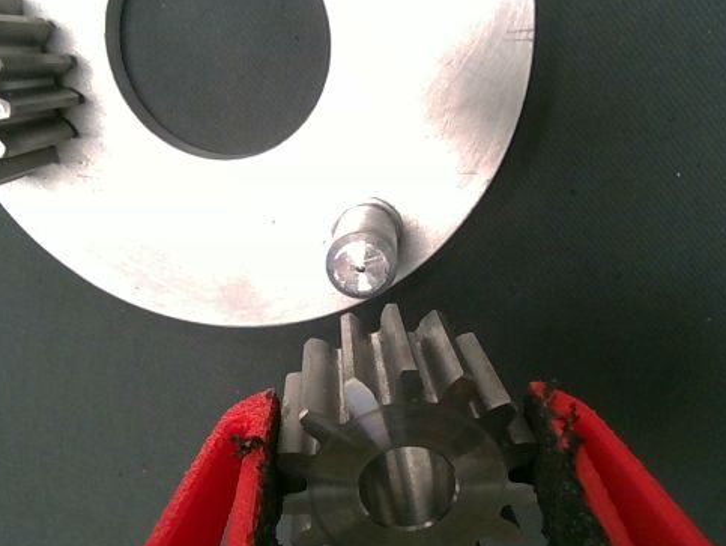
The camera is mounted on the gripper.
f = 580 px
Is the bare steel pin at (363,247) farther from the camera than the smaller gear at (400,464), or is it the other way around?
I think the bare steel pin.
Is the surface at (151,301) nearer to the camera than the plate at (468,51), or the other way round?
The plate at (468,51) is closest.
the surface at (680,379) or the surface at (116,75) nearer to camera
I'd say the surface at (116,75).
Determine whether the surface at (281,300) or the surface at (262,426) is closer to the camera.
That's the surface at (262,426).
Can you tell how far the surface at (275,221) is from the camera? A rough figure will do.
Close to 14 cm.
How far are the smaller gear at (400,464) and the surface at (151,301) from each other? A rough figure will do.
The distance is about 9 cm.
Where along the depth axis is the surface at (411,376), counting from the camera? A rough figure will do.
8 cm or so.
